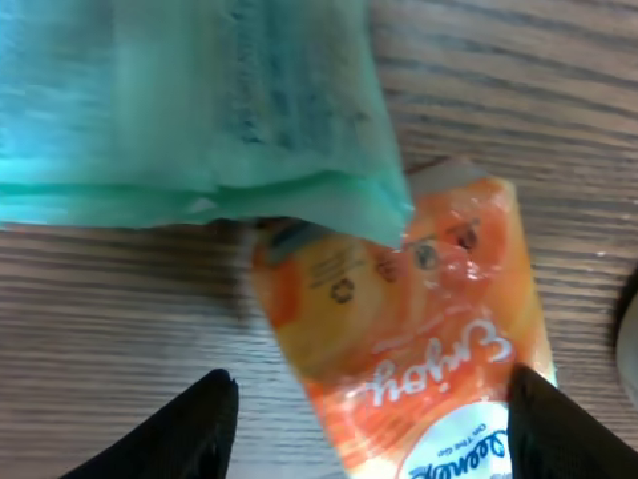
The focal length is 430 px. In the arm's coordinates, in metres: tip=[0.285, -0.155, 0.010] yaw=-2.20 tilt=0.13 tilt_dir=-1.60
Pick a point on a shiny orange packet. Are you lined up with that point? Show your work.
Shiny orange packet: at (404, 347)
Going straight down, the gripper lands at: (362, 393)
Offset right in the picture ~ 0.007 m
Offset up in the picture ~ 0.020 m
Picture right, in the arm's axes = (cos(yaw), sin(yaw)) = (cos(-2.20), sin(-2.20)) = (-0.589, -0.808)
Picture up, in the arm's axes = (-sin(yaw), cos(yaw)) = (0.808, -0.589)
Move = offset right * picture right + offset up * picture up = 0.007 * (-0.589, -0.808) + 0.020 * (0.808, -0.589) = (0.012, -0.017) m
Target = tip + move = (0.285, -0.155) + (0.012, -0.017) = (0.297, -0.172) m
Distance to move = sqrt(0.012**2 + (-0.017)**2) = 0.021 m
Lined up (within 0.02 m)? 0.021 >= 0.02, so no
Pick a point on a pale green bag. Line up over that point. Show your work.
Pale green bag: at (168, 108)
Going straight down, the gripper lands at: (362, 393)
Offset right in the picture ~ -0.031 m
Offset up in the picture ~ 0.061 m
Picture right, in the arm's axes = (cos(yaw), sin(yaw)) = (cos(-2.20), sin(-2.20)) = (-0.589, -0.808)
Picture up, in the arm's axes = (-sin(yaw), cos(yaw)) = (0.808, -0.589)
Move = offset right * picture right + offset up * picture up = -0.031 * (-0.589, -0.808) + 0.061 * (0.808, -0.589) = (0.068, -0.011) m
Target = tip + move = (0.285, -0.155) + (0.068, -0.011) = (0.353, -0.166) m
Distance to move = sqrt(0.068**2 + (-0.011)**2) = 0.069 m
Already lined up (within 0.02 m)? 0.069 >= 0.02, so no
